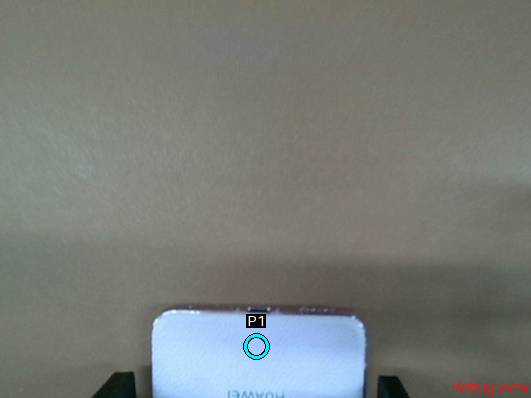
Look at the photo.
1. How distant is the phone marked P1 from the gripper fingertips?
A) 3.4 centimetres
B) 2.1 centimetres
A
